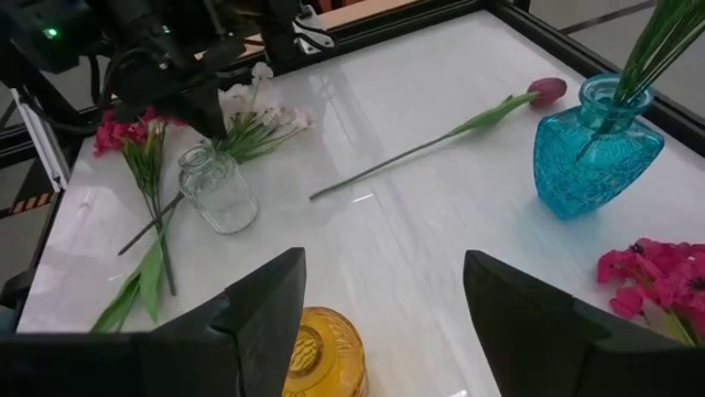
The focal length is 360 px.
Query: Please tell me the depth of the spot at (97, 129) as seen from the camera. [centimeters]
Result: 56.6
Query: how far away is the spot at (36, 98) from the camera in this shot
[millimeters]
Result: 503
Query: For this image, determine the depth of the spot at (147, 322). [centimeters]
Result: 34.2
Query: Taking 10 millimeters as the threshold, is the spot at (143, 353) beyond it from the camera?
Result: yes
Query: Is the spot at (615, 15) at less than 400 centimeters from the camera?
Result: yes
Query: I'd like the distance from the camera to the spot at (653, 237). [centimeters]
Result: 31.4
